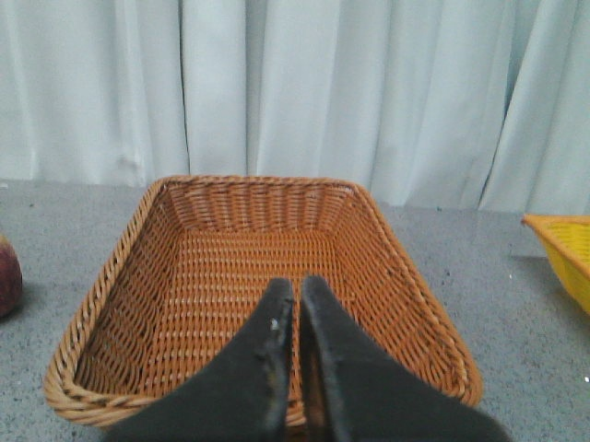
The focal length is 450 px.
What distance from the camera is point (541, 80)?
60.0 centimetres

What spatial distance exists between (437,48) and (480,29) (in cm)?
5.3

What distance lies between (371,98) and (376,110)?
0.02m

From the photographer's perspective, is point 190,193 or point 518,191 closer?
point 190,193

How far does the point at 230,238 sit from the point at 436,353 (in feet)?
0.89

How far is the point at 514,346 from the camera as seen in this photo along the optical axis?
395mm

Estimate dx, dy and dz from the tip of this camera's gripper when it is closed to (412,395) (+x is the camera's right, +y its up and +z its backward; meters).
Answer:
(0.016, 0.007, 0.055)

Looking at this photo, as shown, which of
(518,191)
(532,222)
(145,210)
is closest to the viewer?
(145,210)

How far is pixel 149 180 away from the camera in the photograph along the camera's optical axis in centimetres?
64.7

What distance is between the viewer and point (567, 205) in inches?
27.41

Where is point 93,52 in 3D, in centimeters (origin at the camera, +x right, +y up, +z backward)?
(-25.5, 19.0, -57.8)

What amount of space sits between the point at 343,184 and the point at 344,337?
0.46m

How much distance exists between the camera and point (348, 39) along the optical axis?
0.58m

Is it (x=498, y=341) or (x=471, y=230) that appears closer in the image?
(x=498, y=341)

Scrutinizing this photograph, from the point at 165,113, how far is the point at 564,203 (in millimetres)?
599

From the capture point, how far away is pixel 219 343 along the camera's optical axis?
1.145 feet

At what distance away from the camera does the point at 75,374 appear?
0.24 m

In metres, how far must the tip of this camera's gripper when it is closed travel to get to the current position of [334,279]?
0.33

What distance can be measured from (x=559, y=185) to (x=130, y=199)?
2.039 feet

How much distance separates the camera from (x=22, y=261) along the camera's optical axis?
1.492 ft

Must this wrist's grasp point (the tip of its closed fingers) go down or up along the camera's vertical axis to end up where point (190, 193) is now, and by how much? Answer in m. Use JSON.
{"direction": "up", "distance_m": 0.043}

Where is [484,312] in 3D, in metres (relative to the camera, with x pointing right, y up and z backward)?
(0.181, -0.106, -0.439)

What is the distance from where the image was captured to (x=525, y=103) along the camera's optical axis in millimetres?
608

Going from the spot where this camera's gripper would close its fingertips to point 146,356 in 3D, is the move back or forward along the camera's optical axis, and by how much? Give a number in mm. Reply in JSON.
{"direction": "forward", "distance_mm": 212}

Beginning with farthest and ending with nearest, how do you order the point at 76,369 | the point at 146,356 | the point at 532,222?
1. the point at 532,222
2. the point at 146,356
3. the point at 76,369

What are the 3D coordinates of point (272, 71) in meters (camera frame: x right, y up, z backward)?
(-0.030, 0.171, -0.593)

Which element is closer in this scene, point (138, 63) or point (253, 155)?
point (138, 63)
